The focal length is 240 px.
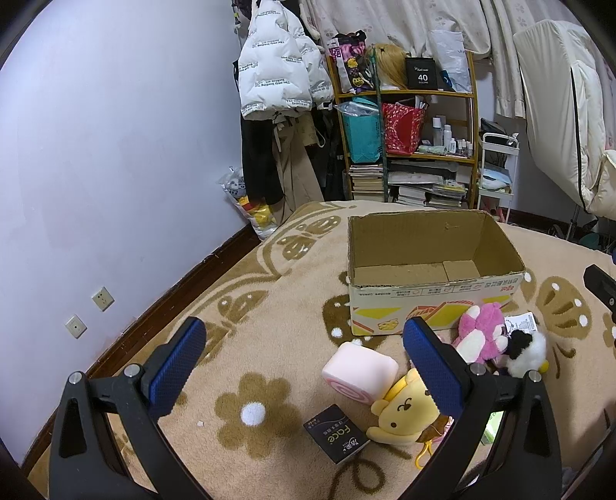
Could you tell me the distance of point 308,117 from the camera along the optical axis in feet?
3.567

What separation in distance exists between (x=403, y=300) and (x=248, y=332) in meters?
0.236

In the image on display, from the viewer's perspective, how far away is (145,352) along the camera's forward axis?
0.349 m

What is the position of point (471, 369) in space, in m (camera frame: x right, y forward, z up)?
(0.058, 0.060, -0.042)

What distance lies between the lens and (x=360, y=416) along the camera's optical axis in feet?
0.736

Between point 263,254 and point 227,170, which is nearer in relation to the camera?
point 263,254

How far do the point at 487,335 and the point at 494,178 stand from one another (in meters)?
1.011

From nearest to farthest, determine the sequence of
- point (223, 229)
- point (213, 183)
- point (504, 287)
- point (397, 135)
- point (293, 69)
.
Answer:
1. point (504, 287)
2. point (293, 69)
3. point (397, 135)
4. point (213, 183)
5. point (223, 229)

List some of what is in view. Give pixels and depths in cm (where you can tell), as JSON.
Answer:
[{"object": "bookshelf", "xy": [436, 157], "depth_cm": 93.4}, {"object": "black packet", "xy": [337, 432], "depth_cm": 19.6}, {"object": "pink bear", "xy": [482, 332], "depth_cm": 21.7}, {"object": "white-and-black fluffy plush", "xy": [525, 352]}, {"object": "yellow plush dog", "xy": [404, 409], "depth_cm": 18.1}, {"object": "pink swirl cushion", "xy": [360, 371], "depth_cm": 23.1}]

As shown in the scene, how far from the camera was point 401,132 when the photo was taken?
0.951 metres

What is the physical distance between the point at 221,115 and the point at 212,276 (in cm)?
90.8

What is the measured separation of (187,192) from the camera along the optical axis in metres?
1.068

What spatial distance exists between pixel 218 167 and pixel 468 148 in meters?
1.304

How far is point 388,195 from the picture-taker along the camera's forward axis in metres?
1.178

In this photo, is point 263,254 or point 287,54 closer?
point 263,254

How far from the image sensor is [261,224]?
1305 mm

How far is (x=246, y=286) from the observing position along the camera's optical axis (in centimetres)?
46.4

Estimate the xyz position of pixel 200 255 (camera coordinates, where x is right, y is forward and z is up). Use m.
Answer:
(-0.574, 1.215, -0.023)
